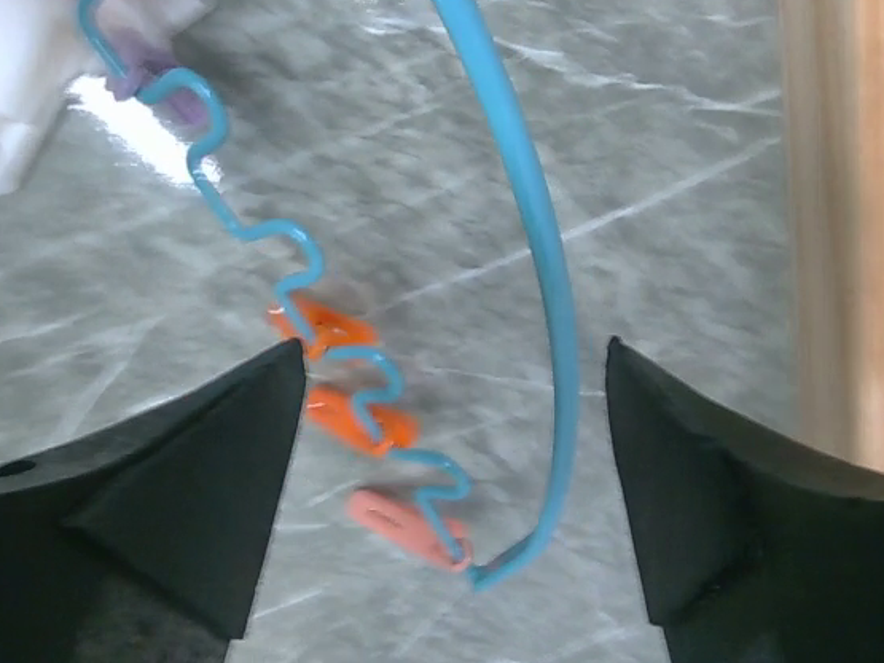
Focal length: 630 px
To put the orange clip at (328, 408) where the purple clip at (148, 62) is, should it go right or left in the photo?
Answer: left
which way does the purple clip at (148, 62) need to move to get to the pink clip at (383, 513)? left or right?
Answer: right
As the frame is displayed, does the orange clip at (328, 408) sit down or up from the purple clip at (148, 62)?
Answer: down
Would going 0.06 metres forward leave the gripper's fingertips short of the pink clip at (383, 513)?
Answer: no
In the image, to move the purple clip at (148, 62) to the pink clip at (383, 513), is the direction down or up?
Answer: down
